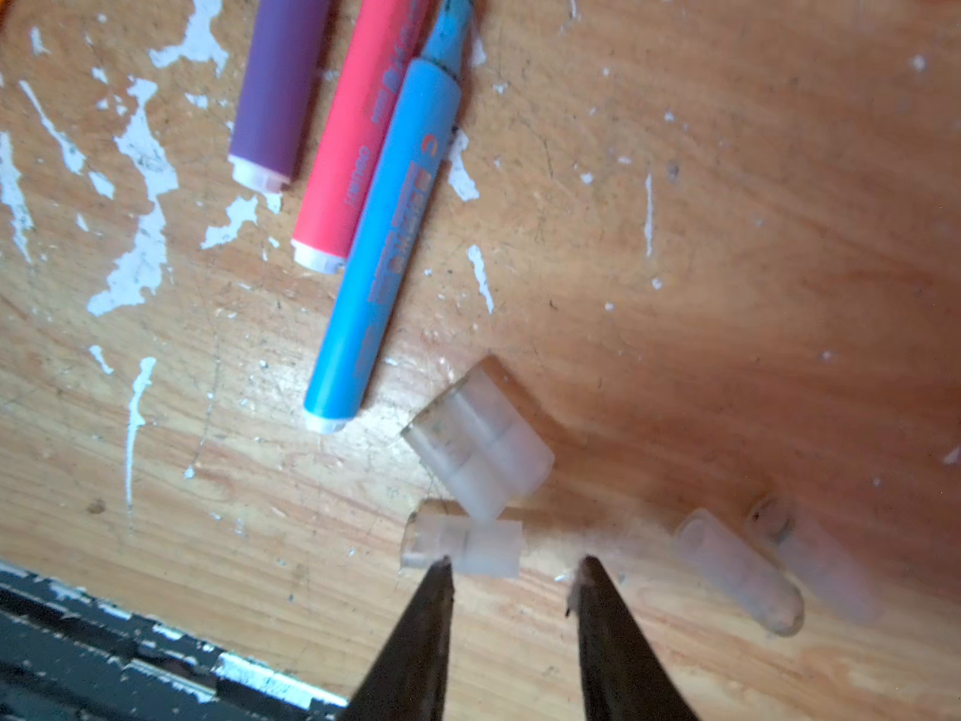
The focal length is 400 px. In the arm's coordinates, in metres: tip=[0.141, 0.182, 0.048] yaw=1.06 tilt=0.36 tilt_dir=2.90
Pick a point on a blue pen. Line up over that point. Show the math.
Blue pen: at (376, 250)
Where the gripper would land: (522, 503)
Offset right in the picture ≈ -0.037 m
Offset up in the picture ≈ 0.073 m
Picture right, in the arm's axes = (cos(yaw), sin(yaw)) = (cos(1.06), sin(1.06)) = (0.489, 0.872)
Picture up, in the arm's axes = (-sin(yaw), cos(yaw)) = (-0.872, 0.489)
Move = offset right × picture right + offset up × picture up = -0.037 × (0.489, 0.872) + 0.073 × (-0.872, 0.489) = (-0.082, 0.003) m
New position = tip + move = (0.141, 0.182) + (-0.082, 0.003) = (0.059, 0.185) m
Length of the move = √((-0.082)² + 0.003²) = 0.082 m
Lined up to begin with (within 0.02 m)? 0.082 ≥ 0.02, so no
